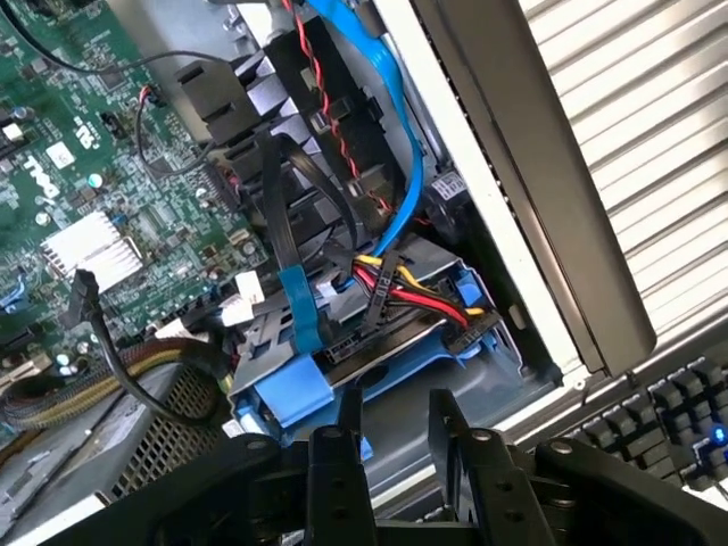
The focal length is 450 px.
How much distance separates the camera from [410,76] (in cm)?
15.1

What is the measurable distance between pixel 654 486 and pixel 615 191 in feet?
1.079

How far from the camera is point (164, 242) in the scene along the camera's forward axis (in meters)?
0.294

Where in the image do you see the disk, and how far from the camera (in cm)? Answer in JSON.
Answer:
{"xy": [381, 344], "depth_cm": 18.8}

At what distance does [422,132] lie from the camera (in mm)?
203

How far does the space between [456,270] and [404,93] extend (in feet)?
0.243

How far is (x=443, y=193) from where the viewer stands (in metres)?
0.191

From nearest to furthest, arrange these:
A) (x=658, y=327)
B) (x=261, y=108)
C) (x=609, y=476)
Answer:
(x=609, y=476), (x=261, y=108), (x=658, y=327)

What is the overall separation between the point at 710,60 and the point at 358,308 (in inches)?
14.10

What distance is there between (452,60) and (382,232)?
0.095m

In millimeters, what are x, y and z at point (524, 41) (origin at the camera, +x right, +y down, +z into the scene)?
(55, -81, 152)

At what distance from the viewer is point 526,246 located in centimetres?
16.8

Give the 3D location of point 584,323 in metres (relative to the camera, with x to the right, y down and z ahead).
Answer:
(0.088, 0.018, 0.178)

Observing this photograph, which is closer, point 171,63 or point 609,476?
point 609,476

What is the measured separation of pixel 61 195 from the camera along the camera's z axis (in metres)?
0.280

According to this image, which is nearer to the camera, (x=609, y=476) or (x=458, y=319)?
(x=609, y=476)

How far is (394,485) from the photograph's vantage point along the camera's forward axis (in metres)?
0.188

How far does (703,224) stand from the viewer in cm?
37.4
